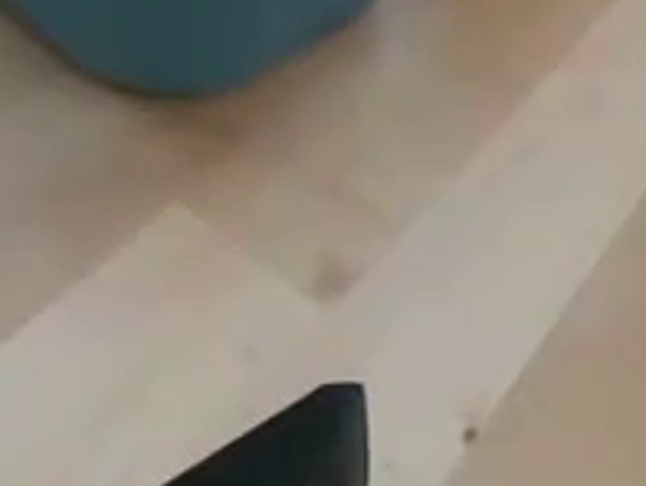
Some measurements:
**Seen from the camera, which is farther off, point (70, 18) or point (523, 50)?**
point (523, 50)

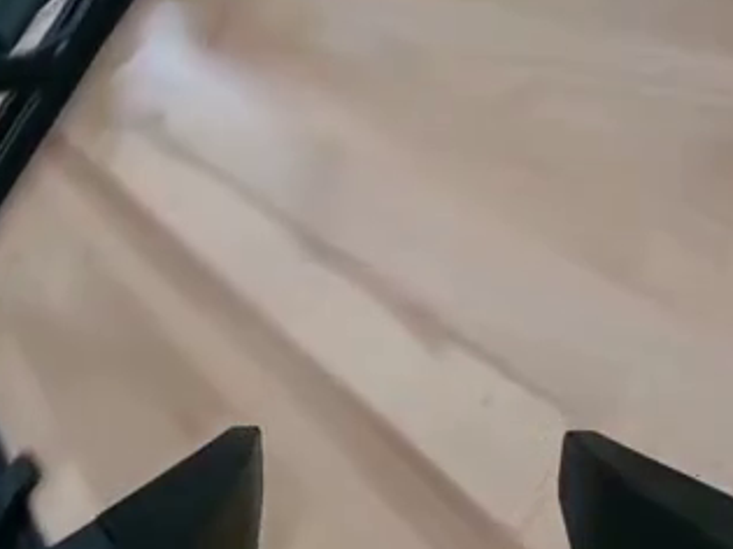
**Seen from the camera, which is farther off, point (522, 410) or point (531, 91)?**
point (531, 91)

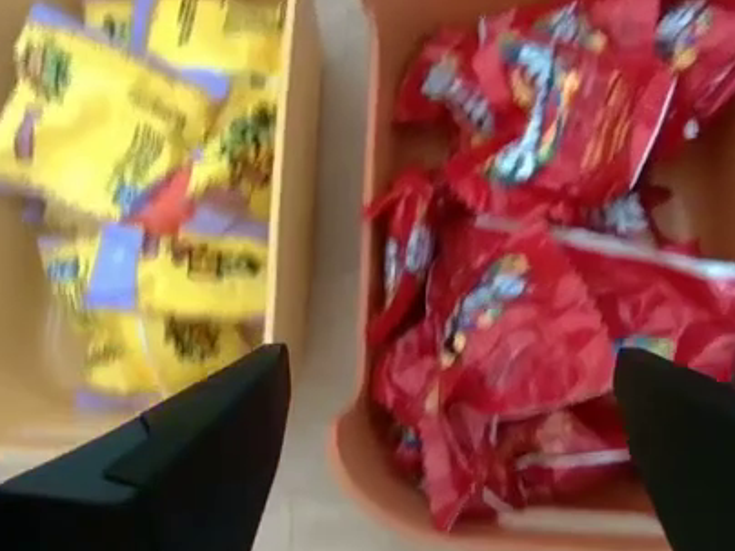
**Seen from the camera, which is farther off, point (537, 84) or point (668, 528)?**
point (537, 84)

